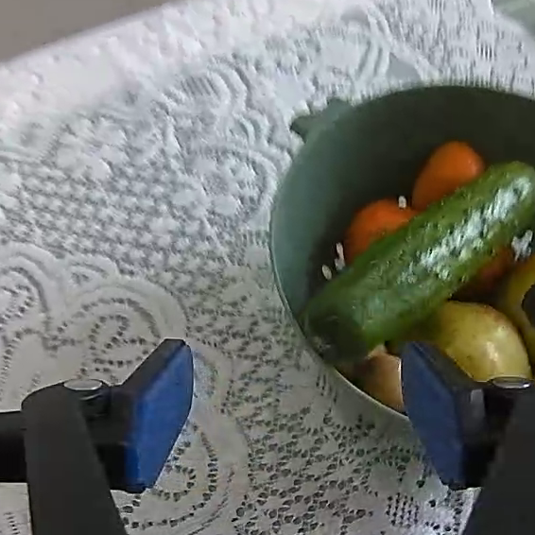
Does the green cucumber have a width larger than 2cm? Yes
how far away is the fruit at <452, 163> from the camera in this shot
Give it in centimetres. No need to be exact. 36
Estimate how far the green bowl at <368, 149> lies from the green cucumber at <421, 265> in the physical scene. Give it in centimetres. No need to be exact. 10
